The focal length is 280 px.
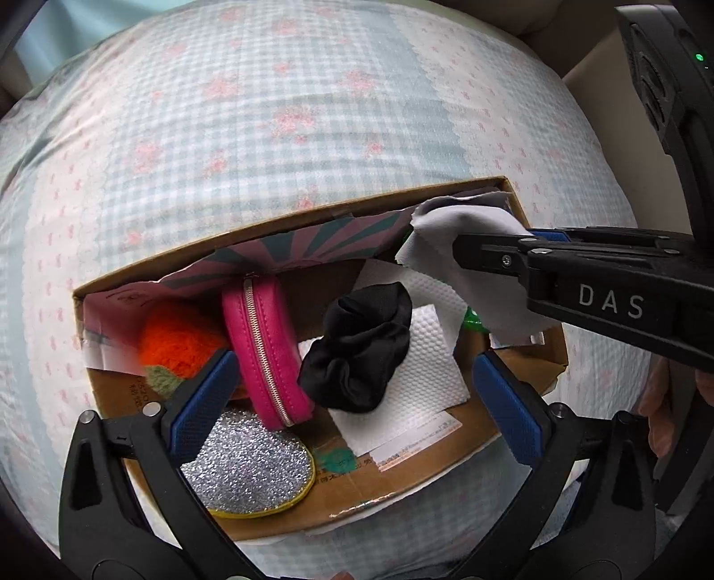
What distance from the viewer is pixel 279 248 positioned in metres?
0.168

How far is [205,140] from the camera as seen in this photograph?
23.7 centimetres

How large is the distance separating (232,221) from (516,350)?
0.294 m

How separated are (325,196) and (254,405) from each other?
193 mm

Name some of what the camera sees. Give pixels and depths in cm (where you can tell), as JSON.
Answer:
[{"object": "pink zip pouch", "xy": [263, 348], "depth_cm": 15.3}, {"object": "black scrunchie", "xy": [362, 353]}, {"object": "bed", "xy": [268, 134], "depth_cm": 25.4}, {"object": "grey cloth", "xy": [464, 227], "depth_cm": 12.8}, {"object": "cardboard box", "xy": [402, 484], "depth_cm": 13.0}]

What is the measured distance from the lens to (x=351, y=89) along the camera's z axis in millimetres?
288

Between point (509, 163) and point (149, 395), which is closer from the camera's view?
point (149, 395)

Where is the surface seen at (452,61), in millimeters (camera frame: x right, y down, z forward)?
(164, -369, 350)

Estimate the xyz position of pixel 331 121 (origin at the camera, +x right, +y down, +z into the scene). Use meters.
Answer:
(-0.030, -0.172, 0.274)

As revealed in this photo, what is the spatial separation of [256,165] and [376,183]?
12.5cm

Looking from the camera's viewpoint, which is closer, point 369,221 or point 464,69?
point 369,221

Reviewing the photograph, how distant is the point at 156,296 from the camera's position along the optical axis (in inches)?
5.98

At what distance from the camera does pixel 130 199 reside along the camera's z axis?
0.208 m

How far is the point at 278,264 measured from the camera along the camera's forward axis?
0.649 ft

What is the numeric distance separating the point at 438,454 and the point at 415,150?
30.2 centimetres

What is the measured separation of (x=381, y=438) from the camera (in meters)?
0.175

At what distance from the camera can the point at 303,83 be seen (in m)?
0.274

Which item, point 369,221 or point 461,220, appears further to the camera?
point 369,221
